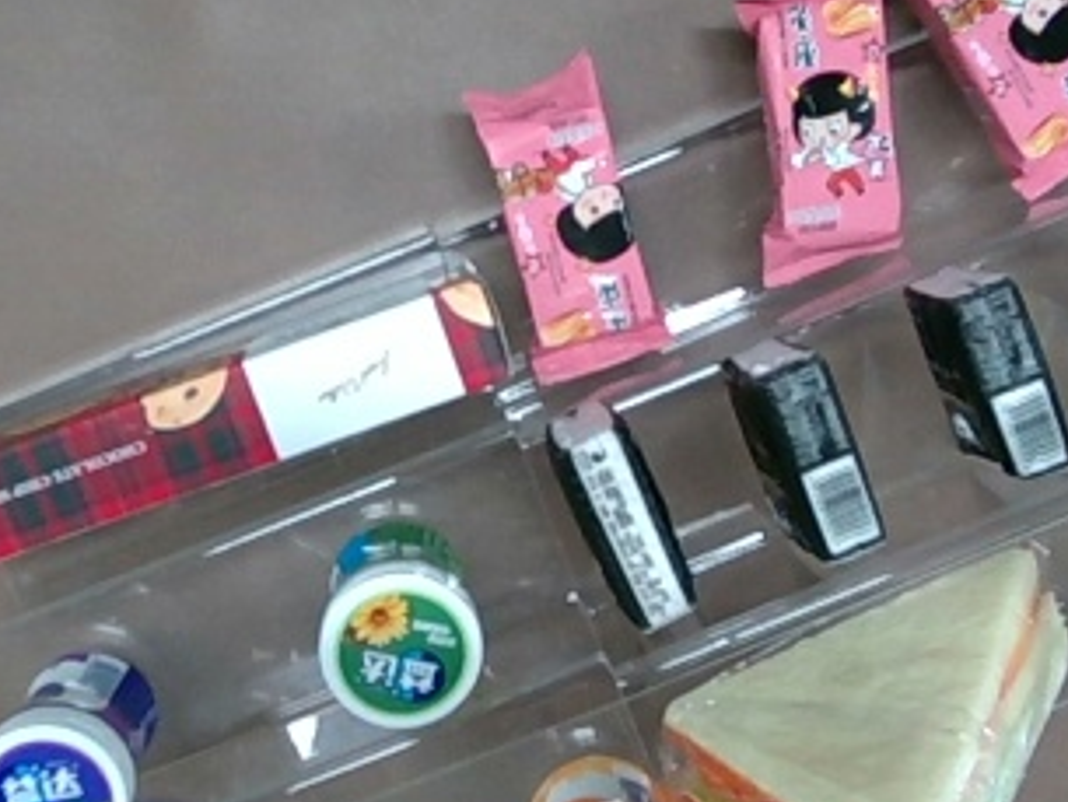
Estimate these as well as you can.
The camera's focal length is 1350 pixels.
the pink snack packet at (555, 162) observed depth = 533 mm
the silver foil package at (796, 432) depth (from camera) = 471 mm
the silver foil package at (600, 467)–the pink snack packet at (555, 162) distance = 133 mm
